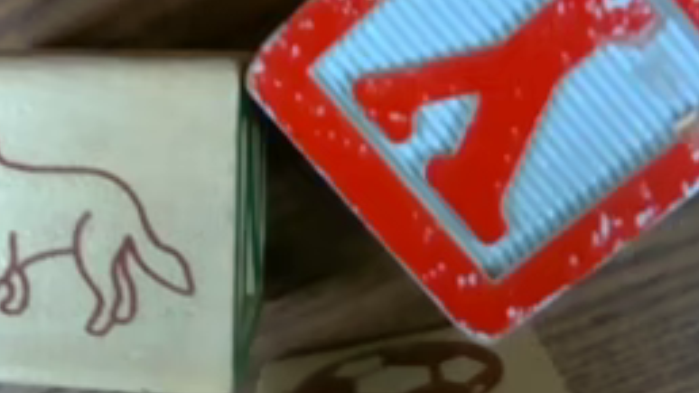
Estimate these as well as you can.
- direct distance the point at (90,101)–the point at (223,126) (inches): 0.4
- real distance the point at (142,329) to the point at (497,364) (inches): 1.4
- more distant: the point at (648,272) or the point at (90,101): point at (648,272)
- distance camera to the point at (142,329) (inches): 2.9
